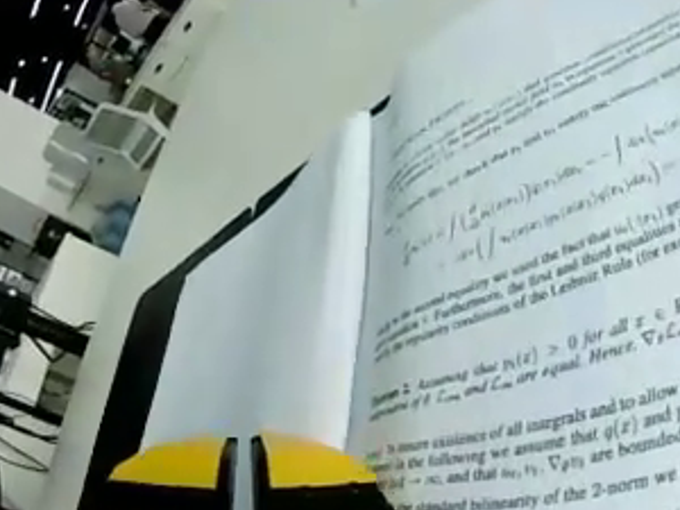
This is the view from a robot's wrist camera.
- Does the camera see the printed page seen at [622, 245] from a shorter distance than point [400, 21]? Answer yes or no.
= yes
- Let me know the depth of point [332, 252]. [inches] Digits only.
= 6.4
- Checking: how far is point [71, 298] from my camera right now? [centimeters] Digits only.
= 166.6
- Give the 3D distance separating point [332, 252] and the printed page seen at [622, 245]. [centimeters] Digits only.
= 10.0
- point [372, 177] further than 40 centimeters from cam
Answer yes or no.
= no
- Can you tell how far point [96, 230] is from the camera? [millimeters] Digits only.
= 3648
